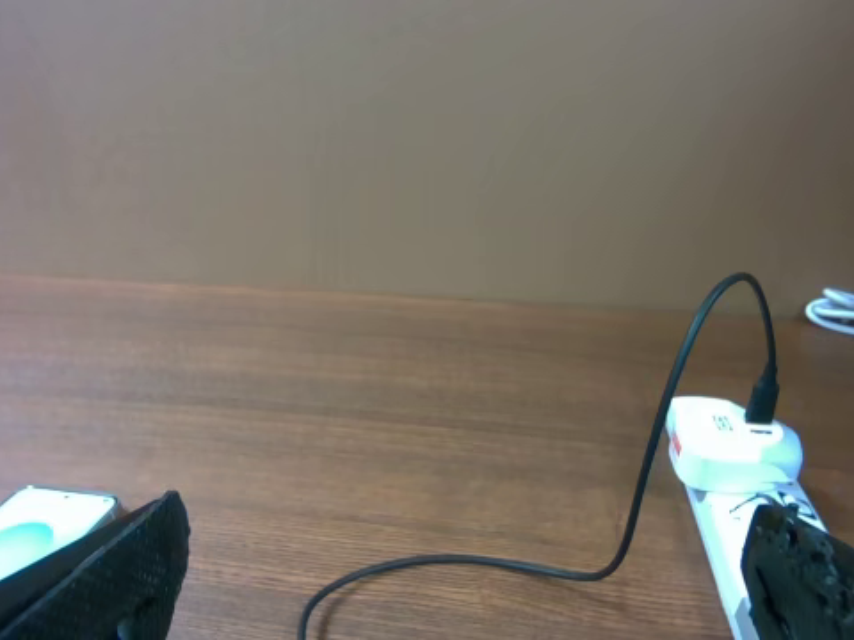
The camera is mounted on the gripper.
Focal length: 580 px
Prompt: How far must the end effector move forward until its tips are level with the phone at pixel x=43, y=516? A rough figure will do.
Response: Looking down the gripper's axis, the fingertips are behind the phone at pixel x=43, y=516 by 7 inches.

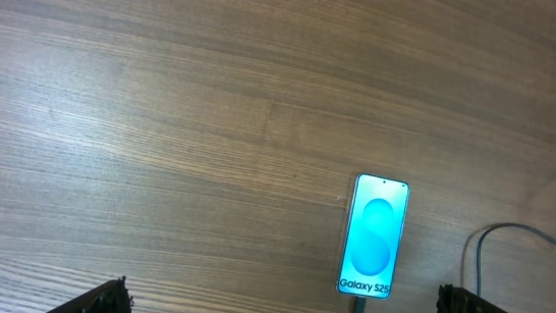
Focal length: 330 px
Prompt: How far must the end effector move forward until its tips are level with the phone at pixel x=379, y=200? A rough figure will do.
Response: Looking down the gripper's axis, the fingertips are behind the phone at pixel x=379, y=200 by 11 inches.

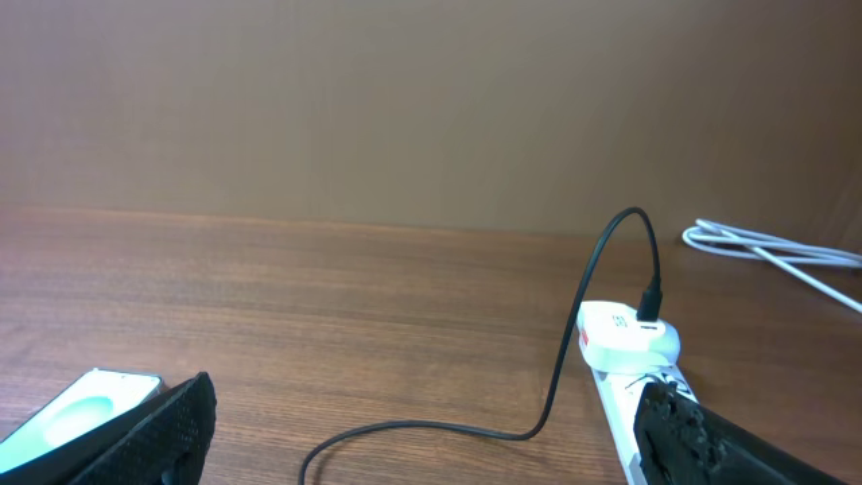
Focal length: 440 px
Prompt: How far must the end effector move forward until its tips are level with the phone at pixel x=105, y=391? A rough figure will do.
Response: Looking down the gripper's axis, the fingertips are behind the phone at pixel x=105, y=391 by 7 inches.

